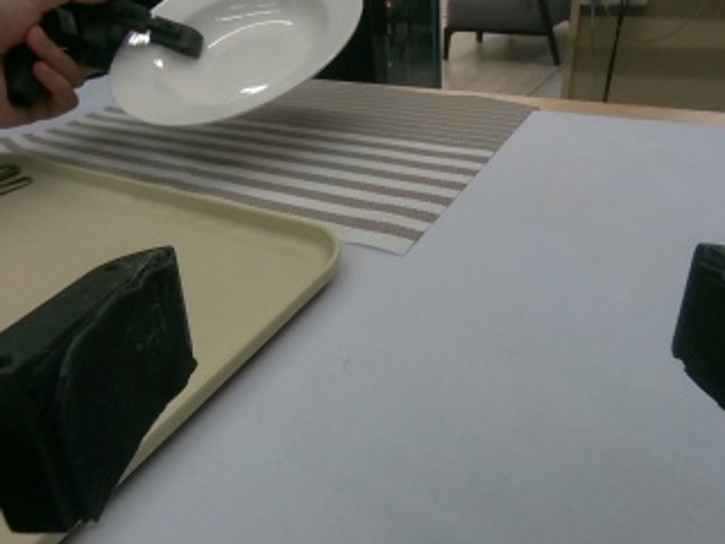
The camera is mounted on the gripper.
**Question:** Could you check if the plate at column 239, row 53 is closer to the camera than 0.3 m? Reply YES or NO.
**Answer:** NO

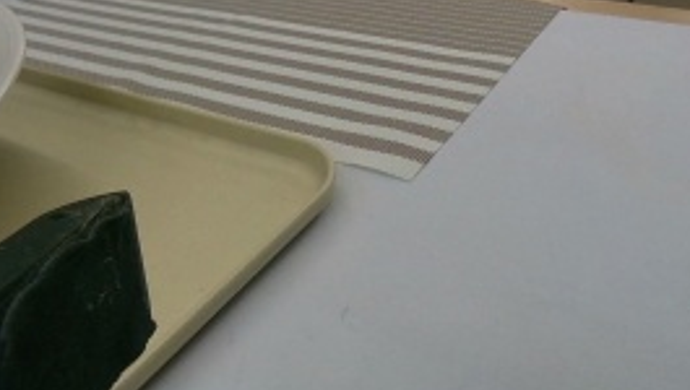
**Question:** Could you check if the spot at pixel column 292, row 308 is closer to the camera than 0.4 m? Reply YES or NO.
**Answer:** YES

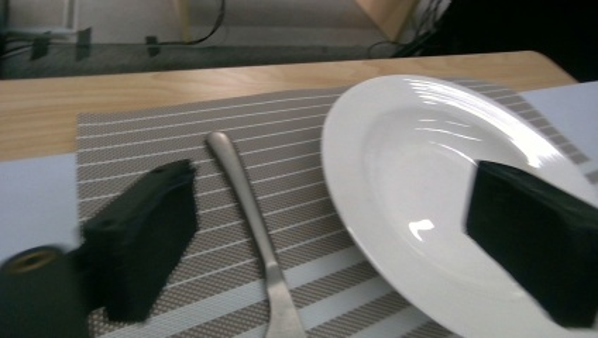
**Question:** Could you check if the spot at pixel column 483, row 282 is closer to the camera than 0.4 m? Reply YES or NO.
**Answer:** YES

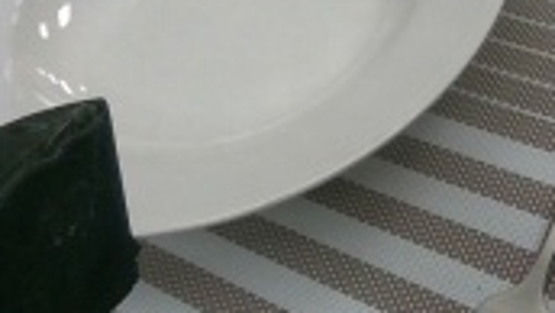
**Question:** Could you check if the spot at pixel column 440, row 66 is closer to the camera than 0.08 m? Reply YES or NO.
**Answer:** NO

